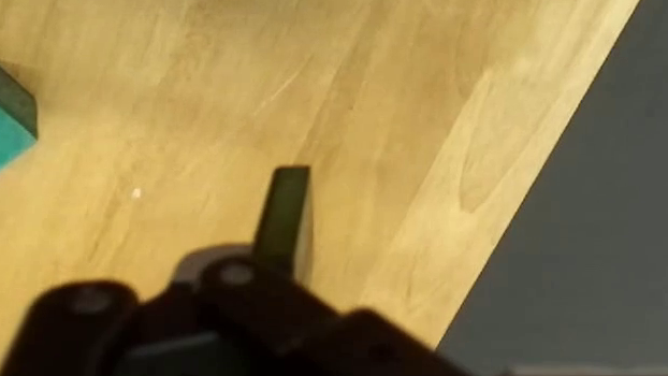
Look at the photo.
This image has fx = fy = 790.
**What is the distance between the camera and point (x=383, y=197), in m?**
About 0.421 meters from the camera.

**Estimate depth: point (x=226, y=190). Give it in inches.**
Point (x=226, y=190) sits about 15.2 inches away.

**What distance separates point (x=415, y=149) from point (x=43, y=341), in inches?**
I'd say 12.6 inches.

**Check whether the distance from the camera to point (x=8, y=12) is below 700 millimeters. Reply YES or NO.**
YES.

